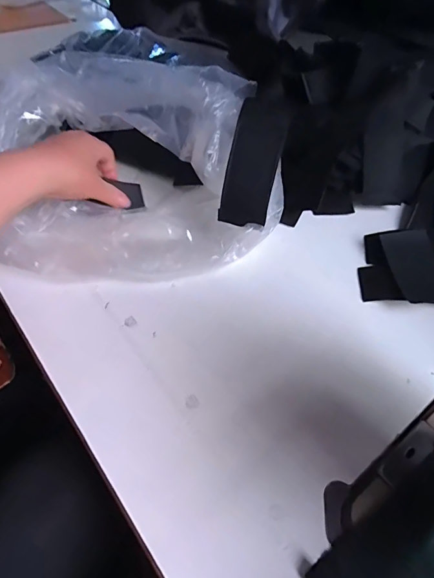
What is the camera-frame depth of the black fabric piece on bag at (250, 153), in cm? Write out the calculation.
Edge pixels: (269, 102), (238, 226)
True span parallel to the image plane ≈ 13.0 cm
Span in the image = √((269 - 238)² + (226 - 102)²) = 128 px
Focal length ≈ 390 px
Distance from the camera = focal length × true span / span in the image = 390 × 13.0 / 128 = 39.6 cm
